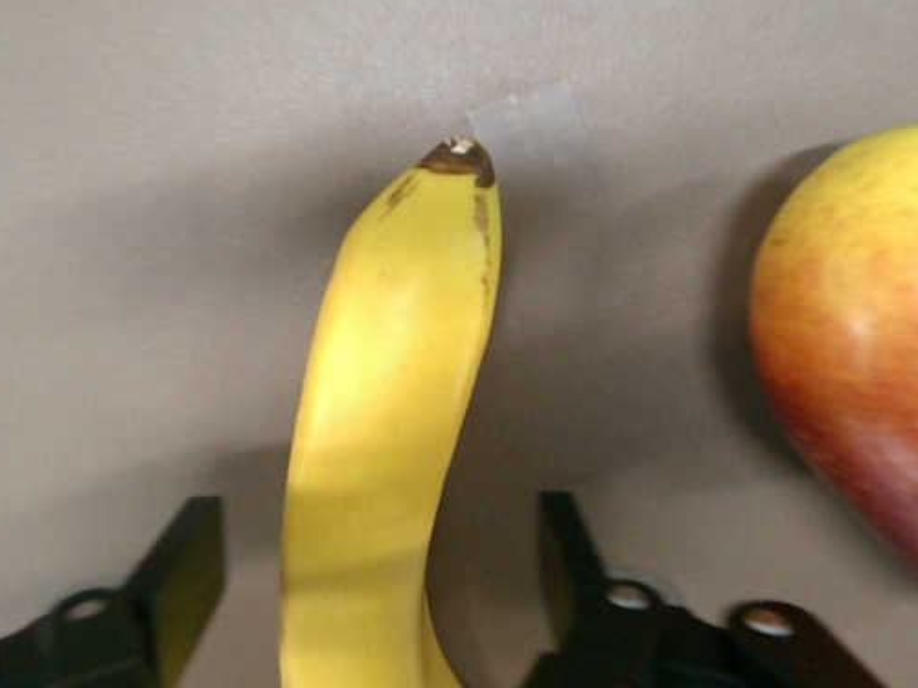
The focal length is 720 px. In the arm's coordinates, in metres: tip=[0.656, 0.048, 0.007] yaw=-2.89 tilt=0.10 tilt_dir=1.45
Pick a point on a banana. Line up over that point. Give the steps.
Banana: pixel (385, 449)
Spot straight below the gripper: (382, 524)
Offset right in the image ≈ 0.003 m
Offset up in the image ≈ 0.028 m
Image right, in the arm's axes = (cos(yaw), sin(yaw)) = (cos(-2.89), sin(-2.89)) = (-0.969, -0.249)
Image up, in the arm's axes = (-sin(yaw), cos(yaw)) = (0.249, -0.969)
Move = offset right × image right + offset up × image up = 0.003 × (-0.969, -0.249) + 0.028 × (0.249, -0.969) = (0.004, -0.028) m
Target = tip + move = (0.656, 0.048) + (0.004, -0.028) = (0.660, 0.020) m
Distance to move = √(0.004² + (-0.028)²) = 0.028 m
Lined up before moving (within 0.02 m)? 0.028 ≥ 0.02, so no
